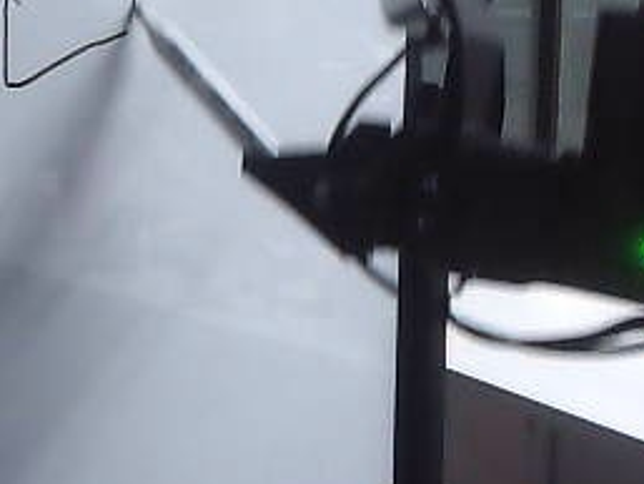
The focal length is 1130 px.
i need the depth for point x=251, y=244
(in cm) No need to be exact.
Maybe 69 cm.
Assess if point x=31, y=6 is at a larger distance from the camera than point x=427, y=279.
no
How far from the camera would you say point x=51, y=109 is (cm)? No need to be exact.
Point x=51, y=109 sits about 56 cm away.
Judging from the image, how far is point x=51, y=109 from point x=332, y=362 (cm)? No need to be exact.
About 29 cm apart.
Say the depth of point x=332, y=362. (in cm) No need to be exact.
I'd estimate 77 cm.
